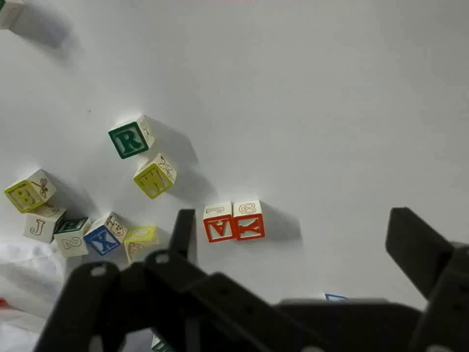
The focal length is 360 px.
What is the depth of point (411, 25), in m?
0.33
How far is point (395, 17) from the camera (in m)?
0.32
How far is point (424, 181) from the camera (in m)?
0.39
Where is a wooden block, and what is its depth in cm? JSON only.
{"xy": [29, 193], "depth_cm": 36.0}
